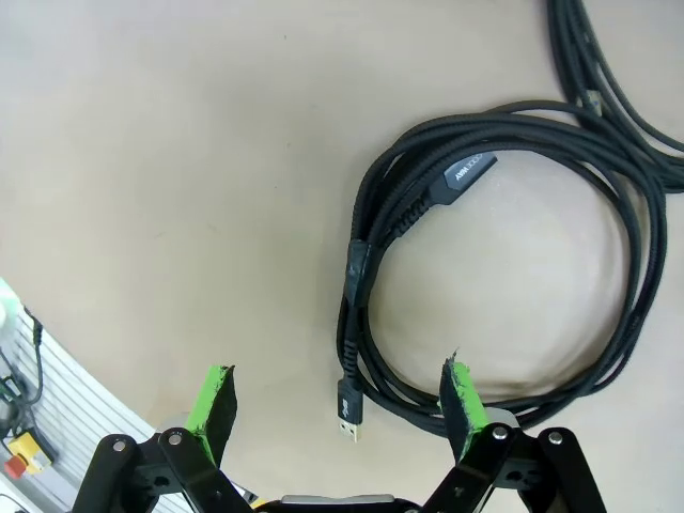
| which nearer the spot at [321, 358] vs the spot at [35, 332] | The spot at [321, 358] |
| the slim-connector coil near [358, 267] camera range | 17.1 centimeters |
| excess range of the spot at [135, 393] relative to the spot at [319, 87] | 7.2 centimeters |
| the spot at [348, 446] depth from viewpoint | 21.9 centimeters |
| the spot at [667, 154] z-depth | 13.7 centimeters |
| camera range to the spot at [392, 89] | 15.8 centimeters |
